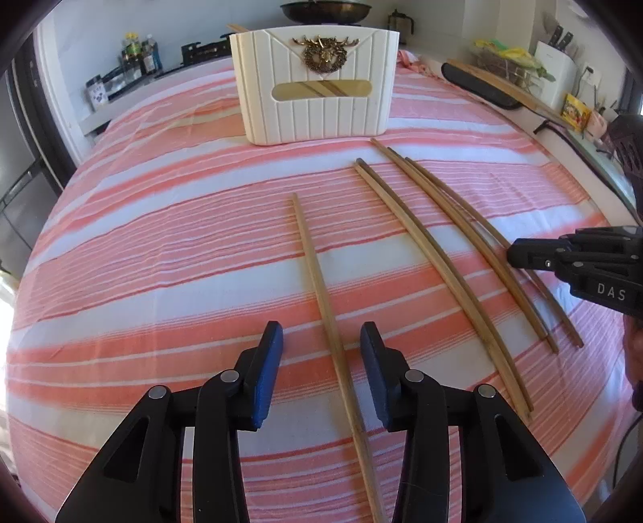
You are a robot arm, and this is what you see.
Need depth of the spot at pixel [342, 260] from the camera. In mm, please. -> 152
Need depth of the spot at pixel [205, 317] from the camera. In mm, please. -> 131
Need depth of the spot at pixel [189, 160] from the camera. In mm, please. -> 223
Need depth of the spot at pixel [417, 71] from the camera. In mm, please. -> 484
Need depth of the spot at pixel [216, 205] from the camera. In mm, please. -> 181
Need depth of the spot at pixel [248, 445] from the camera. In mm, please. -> 92
